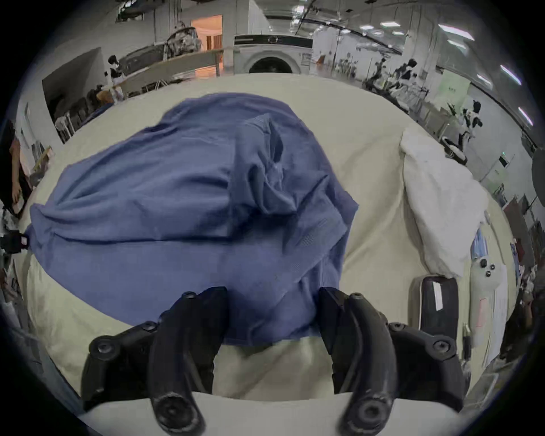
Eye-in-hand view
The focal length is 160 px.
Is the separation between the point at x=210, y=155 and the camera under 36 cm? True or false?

True

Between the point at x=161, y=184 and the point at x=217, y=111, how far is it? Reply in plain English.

In the real scene, the point at x=217, y=111 and the point at x=161, y=184 are separated by 13.8 cm, point to point.

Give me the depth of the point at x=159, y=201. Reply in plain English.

Measured from the camera, the point at x=159, y=201 is 13.5 cm away.

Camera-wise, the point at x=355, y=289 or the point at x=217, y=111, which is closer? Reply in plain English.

Looking at the point at x=355, y=289 and the point at x=217, y=111, what sits nearer the lens is the point at x=355, y=289.

